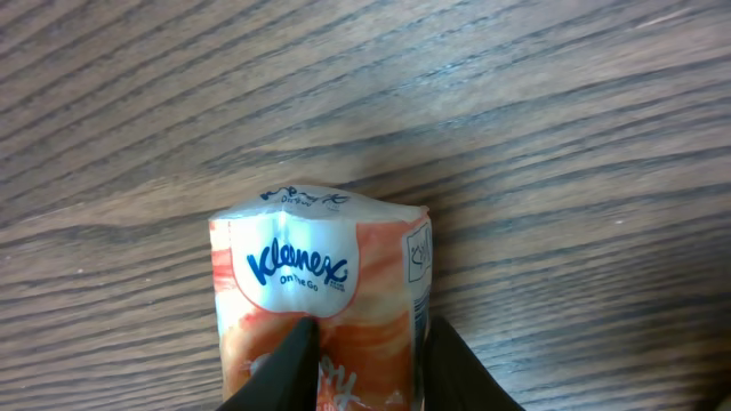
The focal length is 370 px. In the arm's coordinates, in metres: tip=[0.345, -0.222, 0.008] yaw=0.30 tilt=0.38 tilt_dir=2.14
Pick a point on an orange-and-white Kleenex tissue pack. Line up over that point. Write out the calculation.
Orange-and-white Kleenex tissue pack: at (323, 249)
Going straight down, the gripper lands at: (362, 337)
Gap right in the picture ≈ -0.008 m
Gap up in the picture ≈ 0.025 m
Picture right, in the arm's axes = (cos(yaw), sin(yaw)) = (cos(0.30), sin(0.30)) = (0.955, 0.296)
Picture up, in the arm's axes = (-sin(yaw), cos(yaw)) = (-0.296, 0.955)
Move = gap right * picture right + gap up * picture up = -0.008 * (0.955, 0.296) + 0.025 * (-0.296, 0.955) = (-0.015, 0.022) m
New position = tip + move = (0.345, -0.222) + (-0.015, 0.022) = (0.330, -0.200) m
Length of the move = sqrt((-0.015)^2 + 0.022^2) = 0.027 m
Already lined up (within 0.02 m)? 0.027 >= 0.02, so no
